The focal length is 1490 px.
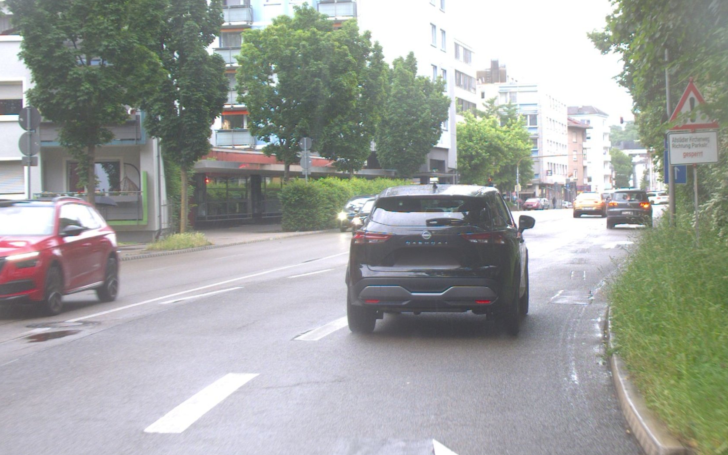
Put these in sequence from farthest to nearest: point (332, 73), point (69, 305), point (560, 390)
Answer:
point (332, 73) → point (69, 305) → point (560, 390)

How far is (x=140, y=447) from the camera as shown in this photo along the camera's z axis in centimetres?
884

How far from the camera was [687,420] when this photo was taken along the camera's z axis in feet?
27.6

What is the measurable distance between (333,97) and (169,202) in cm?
1501

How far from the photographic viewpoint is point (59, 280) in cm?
1937

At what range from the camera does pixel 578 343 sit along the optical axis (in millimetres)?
14868

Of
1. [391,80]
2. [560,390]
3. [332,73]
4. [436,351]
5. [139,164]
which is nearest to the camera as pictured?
[560,390]

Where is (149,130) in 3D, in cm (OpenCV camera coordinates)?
(-746, -336, 5181)

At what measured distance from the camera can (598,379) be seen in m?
11.9

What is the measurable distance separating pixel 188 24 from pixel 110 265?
28.3 meters

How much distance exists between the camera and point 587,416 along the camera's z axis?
1010 centimetres

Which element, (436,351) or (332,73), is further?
(332,73)

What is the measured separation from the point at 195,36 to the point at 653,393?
39636mm

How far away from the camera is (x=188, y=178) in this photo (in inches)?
2265

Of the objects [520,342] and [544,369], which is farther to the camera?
[520,342]

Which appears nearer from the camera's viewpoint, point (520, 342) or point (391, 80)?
point (520, 342)

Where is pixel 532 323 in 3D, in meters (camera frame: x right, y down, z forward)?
(1.94, 1.10, 17.15)

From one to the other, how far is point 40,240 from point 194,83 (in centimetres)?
2912

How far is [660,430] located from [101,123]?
34.1 metres

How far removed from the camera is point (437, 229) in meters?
14.8

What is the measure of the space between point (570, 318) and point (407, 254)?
395 centimetres

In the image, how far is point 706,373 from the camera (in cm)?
947

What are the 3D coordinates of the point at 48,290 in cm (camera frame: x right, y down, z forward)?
(-405, 81, 1917)
